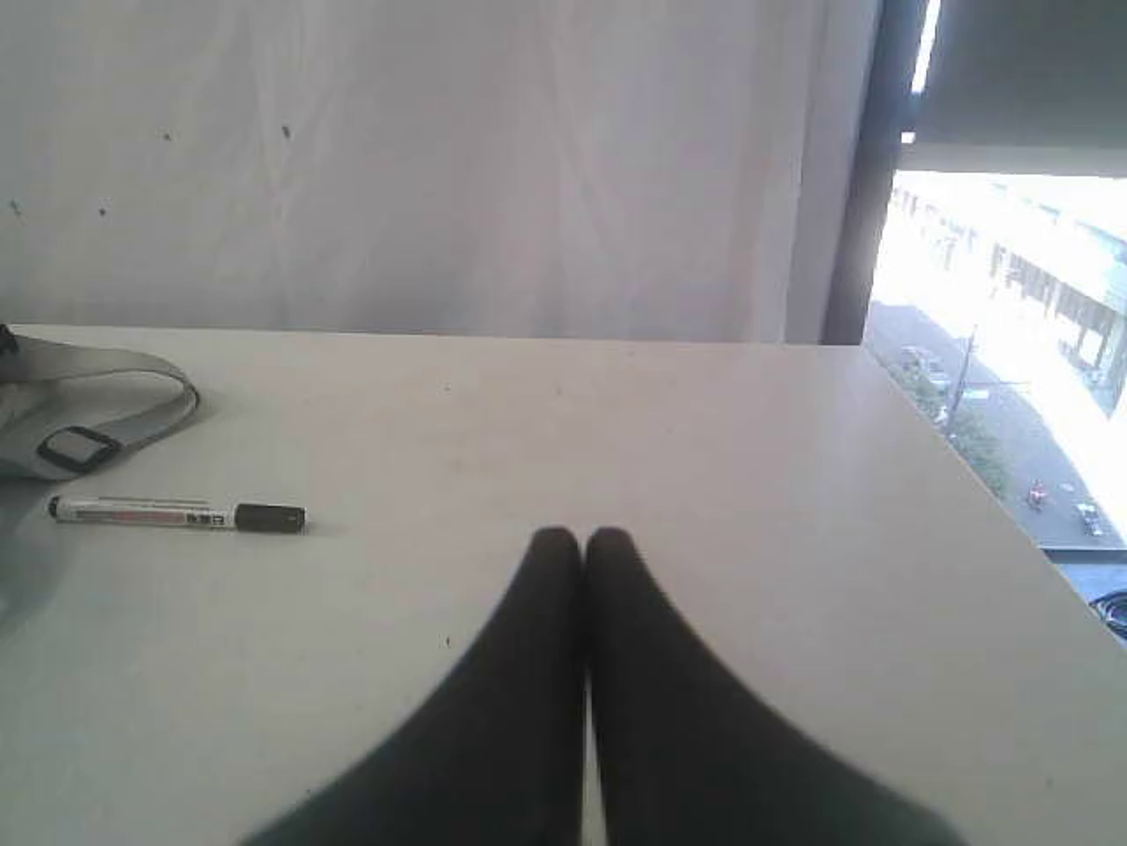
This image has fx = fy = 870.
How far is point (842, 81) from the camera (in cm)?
79.5
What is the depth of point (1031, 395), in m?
1.461
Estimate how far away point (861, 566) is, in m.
0.480
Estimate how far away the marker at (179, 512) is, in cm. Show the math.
Actual span ≈ 14.7 cm
Endpoints: (48, 506), (303, 519)
Span in the image = √((303 - 48)² + (519 - 506)²) = 255 px
Depth = focal length · actual span / span in the image = 870 · 14.7 / 255 = 50.2 cm
